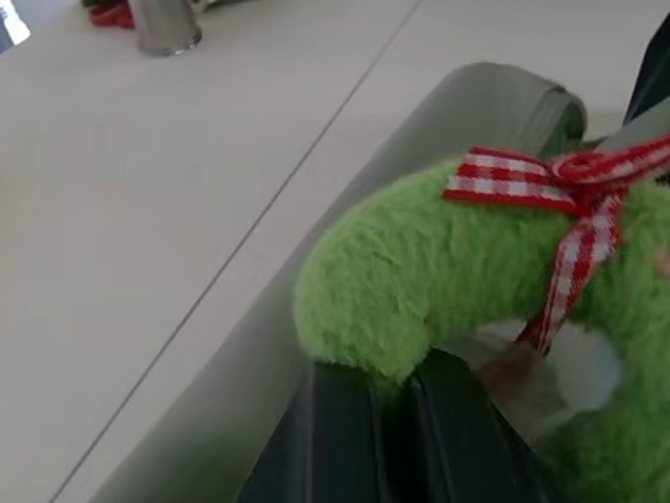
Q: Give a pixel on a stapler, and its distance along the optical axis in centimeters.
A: Stapler not visible
Q: Any idea how far the spot at pixel [542, 319] is from the red checked ribbon located at [576, 202]?
A: ~1.5 cm
Q: How far is it from the spot at pixel [651, 366] over to the spot at pixel [202, 51]?
A: ~61.7 cm
